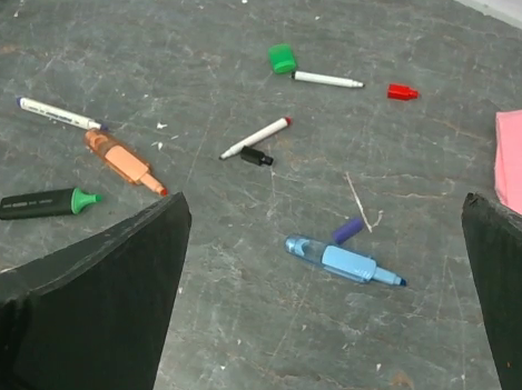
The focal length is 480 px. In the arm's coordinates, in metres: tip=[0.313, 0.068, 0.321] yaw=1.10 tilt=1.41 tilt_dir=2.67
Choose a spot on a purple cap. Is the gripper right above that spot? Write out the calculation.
Purple cap: pixel (354, 226)
Going straight down, the gripper lands at: (319, 347)
Gap right in the picture: about 0.031 m
Gap up in the picture: about 0.110 m
Picture right, in the arm's axes = (cos(yaw), sin(yaw)) = (cos(1.10), sin(1.10)) = (0.454, 0.891)
Picture up, in the arm's axes = (-sin(yaw), cos(yaw)) = (-0.891, 0.454)
Move = gap right * picture right + gap up * picture up = 0.031 * (0.454, 0.891) + 0.110 * (-0.891, 0.454) = (-0.084, 0.078) m
Target = tip + move = (0.313, 0.068) + (-0.084, 0.078) = (0.229, 0.146) m
Distance to move = sqrt((-0.084)^2 + 0.078^2) = 0.115 m
Lined up (within 0.02 m)? 0.115 >= 0.02, so no
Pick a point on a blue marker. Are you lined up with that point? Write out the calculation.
Blue marker: pixel (351, 265)
Going straight down, the gripper lands at: (319, 347)
Gap right in the picture: about 0.027 m
Gap up in the picture: about 0.070 m
Picture right, in the arm's axes = (cos(yaw), sin(yaw)) = (cos(1.10), sin(1.10)) = (0.454, 0.891)
Picture up, in the arm's axes = (-sin(yaw), cos(yaw)) = (-0.891, 0.454)
Move = gap right * picture right + gap up * picture up = 0.027 * (0.454, 0.891) + 0.070 * (-0.891, 0.454) = (-0.050, 0.056) m
Target = tip + move = (0.313, 0.068) + (-0.050, 0.056) = (0.263, 0.124) m
Distance to move = sqrt((-0.050)^2 + 0.056^2) = 0.075 m
Lined up (within 0.02 m)? 0.075 >= 0.02, so no
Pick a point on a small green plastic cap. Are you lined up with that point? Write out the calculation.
Small green plastic cap: pixel (282, 53)
Going straight down, the gripper lands at: (319, 347)
Gap right in the picture: about -0.050 m
Gap up in the picture: about 0.318 m
Picture right, in the arm's axes = (cos(yaw), sin(yaw)) = (cos(1.10), sin(1.10)) = (0.454, 0.891)
Picture up, in the arm's axes = (-sin(yaw), cos(yaw)) = (-0.891, 0.454)
Move = gap right * picture right + gap up * picture up = -0.050 * (0.454, 0.891) + 0.318 * (-0.891, 0.454) = (-0.306, 0.100) m
Target = tip + move = (0.313, 0.068) + (-0.306, 0.100) = (0.007, 0.168) m
Distance to move = sqrt((-0.306)^2 + 0.100^2) = 0.322 m
Lined up (within 0.02 m)? 0.322 >= 0.02, so no
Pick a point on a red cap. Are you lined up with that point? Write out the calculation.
Red cap: pixel (400, 92)
Going straight down, the gripper lands at: (319, 347)
Gap right in the picture: about 0.085 m
Gap up in the picture: about 0.267 m
Picture right, in the arm's axes = (cos(yaw), sin(yaw)) = (cos(1.10), sin(1.10)) = (0.454, 0.891)
Picture up, in the arm's axes = (-sin(yaw), cos(yaw)) = (-0.891, 0.454)
Move = gap right * picture right + gap up * picture up = 0.085 * (0.454, 0.891) + 0.267 * (-0.891, 0.454) = (-0.199, 0.197) m
Target = tip + move = (0.313, 0.068) + (-0.199, 0.197) = (0.114, 0.265) m
Distance to move = sqrt((-0.199)^2 + 0.197^2) = 0.280 m
Lined up (within 0.02 m)? 0.280 >= 0.02, so no
